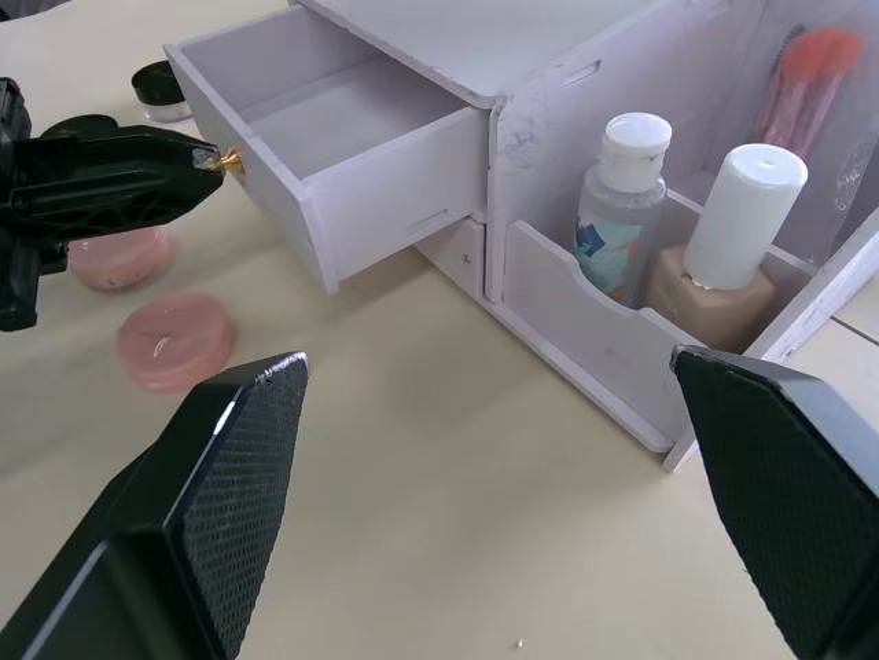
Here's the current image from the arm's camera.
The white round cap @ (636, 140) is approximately 22 millimetres in width.
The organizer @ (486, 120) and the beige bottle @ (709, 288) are 104 millimetres apart.
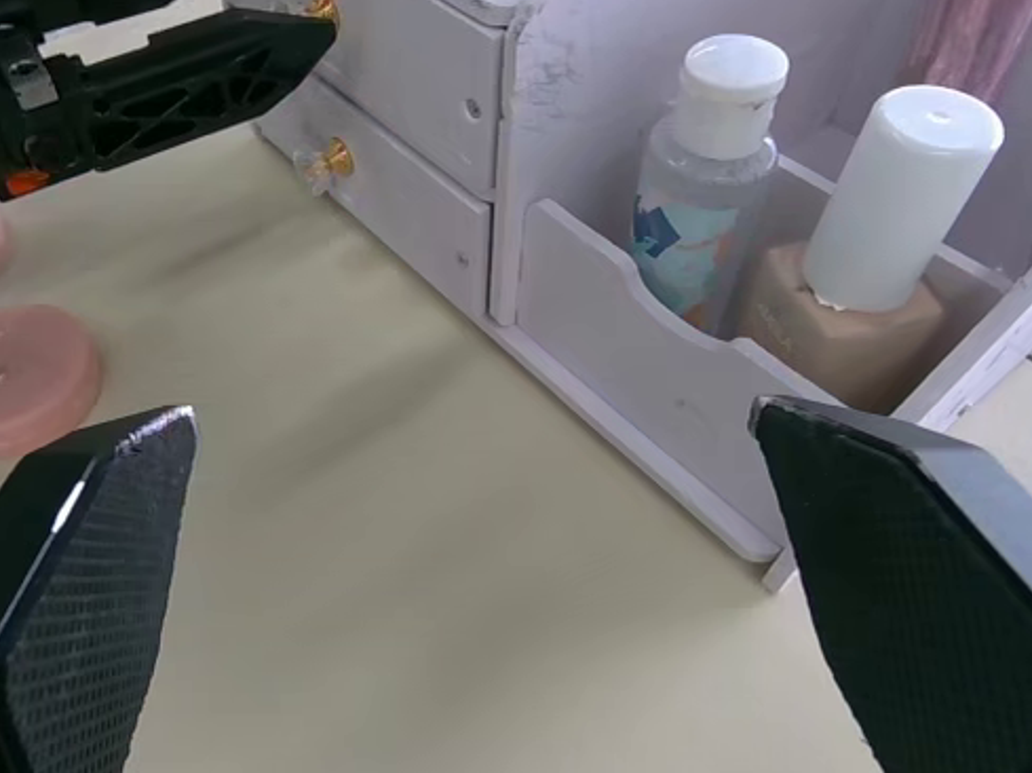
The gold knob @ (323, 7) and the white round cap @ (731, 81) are 122 millimetres apart.
